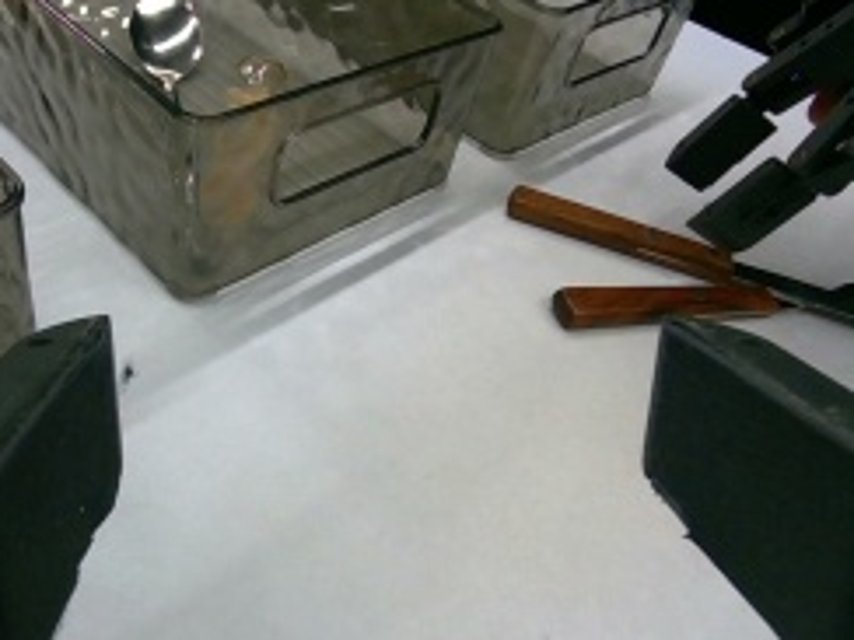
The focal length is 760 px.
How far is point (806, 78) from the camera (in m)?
0.302
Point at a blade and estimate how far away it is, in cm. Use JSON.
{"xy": [803, 295], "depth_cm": 31.7}
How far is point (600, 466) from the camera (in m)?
0.249
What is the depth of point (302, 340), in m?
0.269
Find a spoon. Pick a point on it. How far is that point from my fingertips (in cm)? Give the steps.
Where the fingertips would meet: at (390, 358), depth: about 11.4 cm
Spoon: at (162, 19), depth: about 36.9 cm
Ahead = object depth - fingertip depth = 36.9 - 11.4 = 25.5 cm
Right of the fingertips: about -8.9 cm
Down from the fingertips: about -14.8 cm
Distance = sqrt(ahead^2 + right^2 + down^2) = sqrt(25.5^2 + (-8.9)^2 + (-14.8)^2) = 30.8 cm
